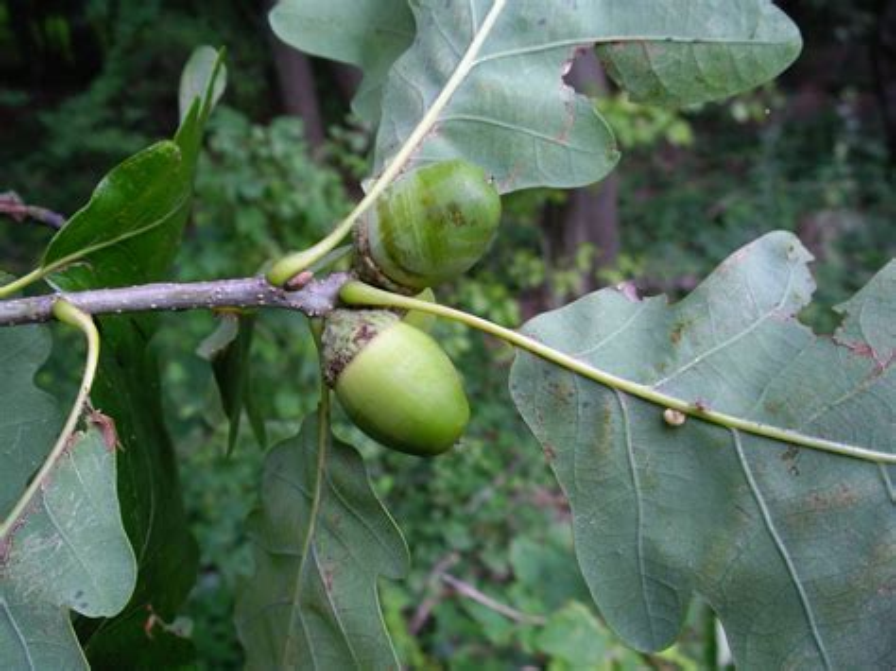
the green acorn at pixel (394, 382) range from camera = 20.2 cm
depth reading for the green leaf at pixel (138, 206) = 21.8 cm
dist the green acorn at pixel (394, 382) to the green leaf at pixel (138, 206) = 4.9 cm
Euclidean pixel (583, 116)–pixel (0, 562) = 10.8 cm
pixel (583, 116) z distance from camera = 23.0 cm
